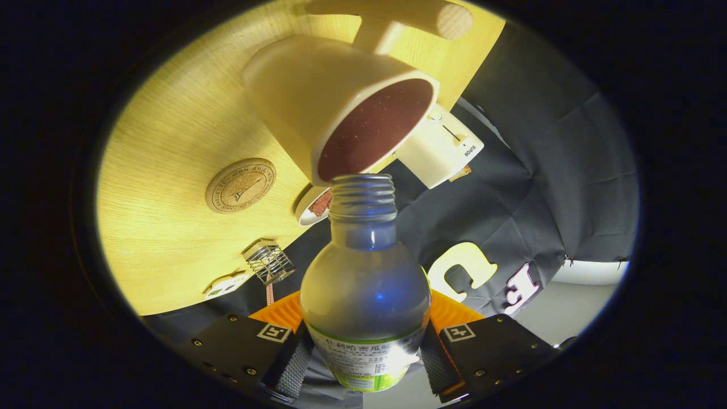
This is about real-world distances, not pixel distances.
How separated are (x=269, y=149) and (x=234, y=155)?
43 mm

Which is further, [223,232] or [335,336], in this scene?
[223,232]

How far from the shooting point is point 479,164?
696mm

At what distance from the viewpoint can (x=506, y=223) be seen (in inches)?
27.42

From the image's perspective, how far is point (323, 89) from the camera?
0.04 metres

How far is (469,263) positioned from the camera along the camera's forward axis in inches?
26.98

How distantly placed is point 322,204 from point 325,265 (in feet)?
1.11

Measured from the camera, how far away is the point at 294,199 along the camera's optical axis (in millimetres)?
328

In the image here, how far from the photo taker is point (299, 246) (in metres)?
0.67

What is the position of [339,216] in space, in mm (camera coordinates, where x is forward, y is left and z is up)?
(79, 12, -2)

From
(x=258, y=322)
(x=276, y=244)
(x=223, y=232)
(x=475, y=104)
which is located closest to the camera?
(x=258, y=322)

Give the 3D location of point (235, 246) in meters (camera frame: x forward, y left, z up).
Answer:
(0.288, 0.256, -0.077)

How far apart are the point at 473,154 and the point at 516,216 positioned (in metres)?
0.66

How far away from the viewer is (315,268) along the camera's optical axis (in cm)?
8.2

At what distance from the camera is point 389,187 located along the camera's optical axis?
0.268 ft

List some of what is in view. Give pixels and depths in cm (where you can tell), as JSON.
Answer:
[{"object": "bottle", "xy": [365, 290], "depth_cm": 6.9}, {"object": "wooden table", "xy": [164, 238]}, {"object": "cup", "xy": [341, 107], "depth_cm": 4.4}]

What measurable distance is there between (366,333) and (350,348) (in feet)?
0.05
